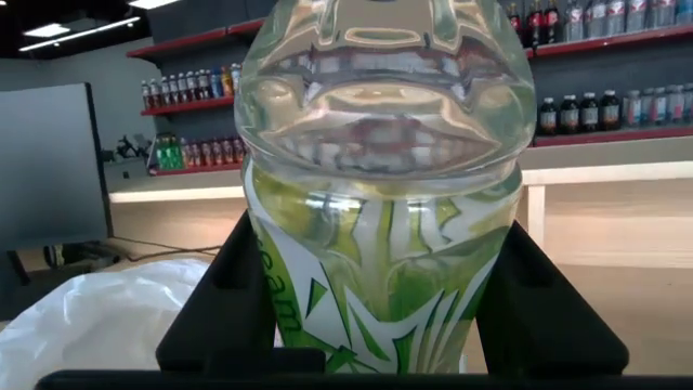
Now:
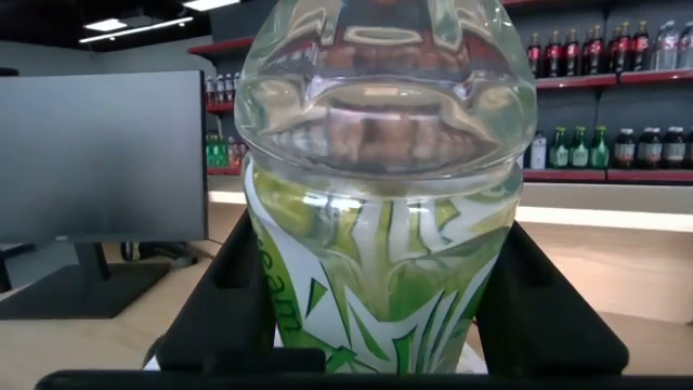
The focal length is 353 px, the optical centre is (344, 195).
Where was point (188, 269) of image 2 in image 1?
[111, 268]
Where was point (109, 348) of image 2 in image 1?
hidden
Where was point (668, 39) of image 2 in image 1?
[574, 12]
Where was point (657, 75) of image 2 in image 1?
[567, 46]
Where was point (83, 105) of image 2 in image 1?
out of view
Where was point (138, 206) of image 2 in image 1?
[41, 212]
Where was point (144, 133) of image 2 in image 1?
[38, 146]
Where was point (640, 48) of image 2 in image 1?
[551, 22]
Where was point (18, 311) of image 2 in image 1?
out of view
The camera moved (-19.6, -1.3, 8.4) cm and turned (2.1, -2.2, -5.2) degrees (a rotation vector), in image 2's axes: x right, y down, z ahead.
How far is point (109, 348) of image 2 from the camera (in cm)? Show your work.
In image 1: hidden, so can't triangulate
Depth by eye ≈ 49.5 cm
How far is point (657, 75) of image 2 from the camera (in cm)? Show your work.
In image 1: (567, 46)
Lens distortion: small
Corrected for the turn = (567, 46) rotated by (-2.1, 2.2, 5.2) degrees = (595, 79)
Parallax in x = 595 - 657 = -62 px
Pixels from centre = 595 - 344 = 251 px
Depth = (focal length * move right - pixels from centre * move ahead) / parallax = (353 * (-19.6) - 251 * 8.4) / (-62) = (-6918.8 - 2108.4) / (-62) = -9027.2 / (-62) = 145.6 cm
